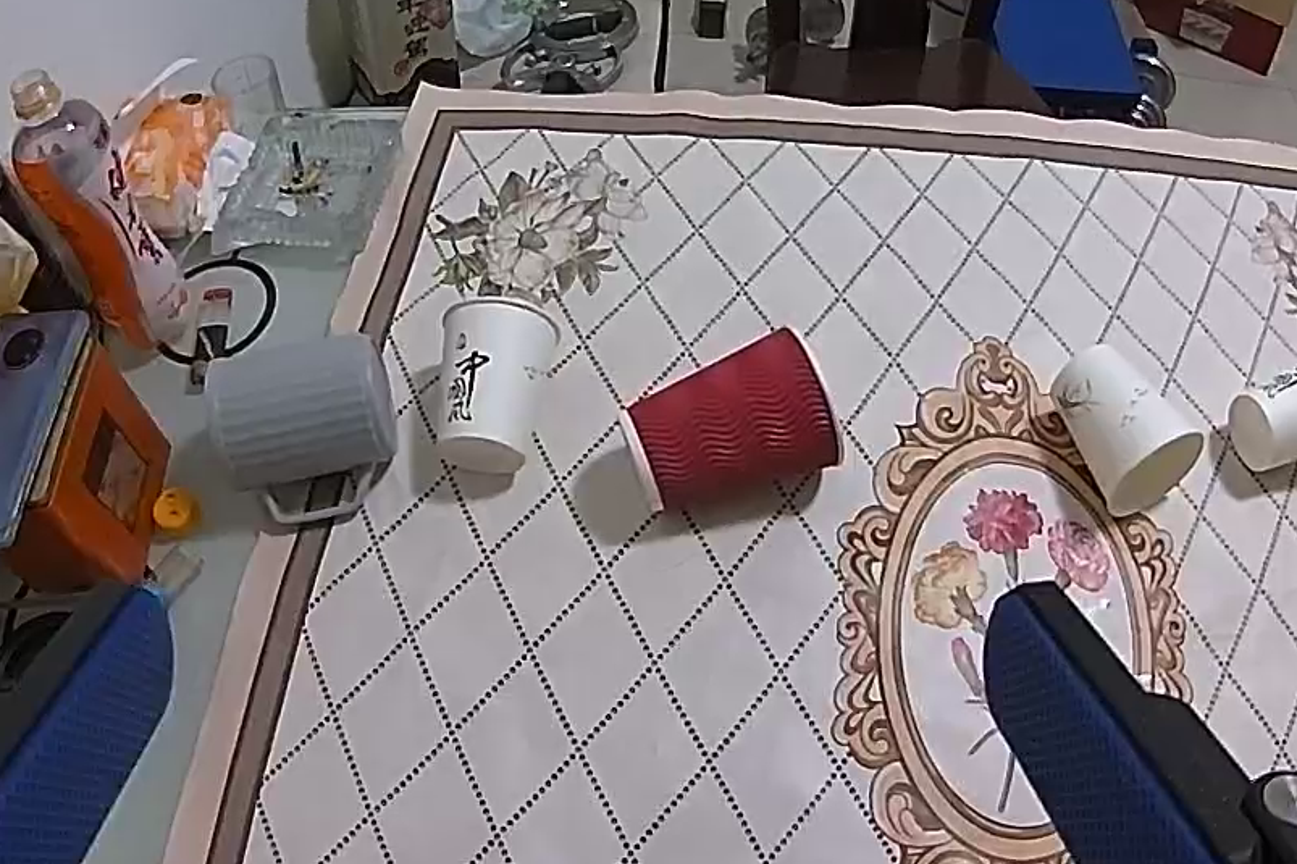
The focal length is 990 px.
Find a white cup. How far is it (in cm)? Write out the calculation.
Position in the image: (493, 383)
Endpoints: (465, 474), (507, 296)
Size in the image = sqrt((507 - 465)^2 + (474 - 296)^2) = 183 px
True size: about 10.8 cm
Depth = focal length * true size / size in the image = 990 * 10.8 / 183 = 58.4 cm
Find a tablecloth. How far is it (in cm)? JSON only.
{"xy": [566, 738], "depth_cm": 48.4}
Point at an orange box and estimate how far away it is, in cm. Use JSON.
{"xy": [89, 480], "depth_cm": 51.5}
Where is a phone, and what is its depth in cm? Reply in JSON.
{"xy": [8, 432], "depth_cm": 48.3}
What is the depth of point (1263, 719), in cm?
43.1
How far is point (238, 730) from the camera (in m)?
0.494
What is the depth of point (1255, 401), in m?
0.516
